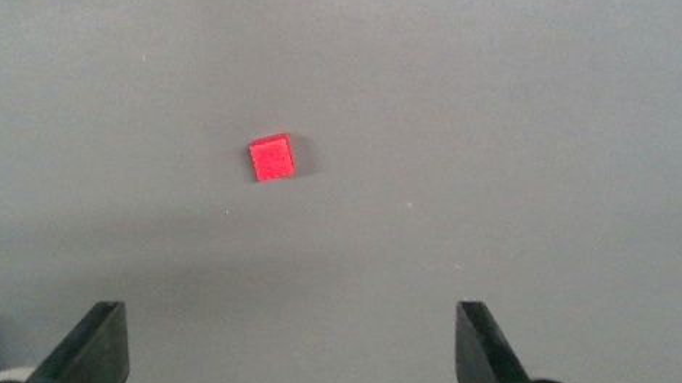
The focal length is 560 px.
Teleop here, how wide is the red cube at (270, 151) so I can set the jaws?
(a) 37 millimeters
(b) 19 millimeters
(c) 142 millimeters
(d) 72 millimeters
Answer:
a
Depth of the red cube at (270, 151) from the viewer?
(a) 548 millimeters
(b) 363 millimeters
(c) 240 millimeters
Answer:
a
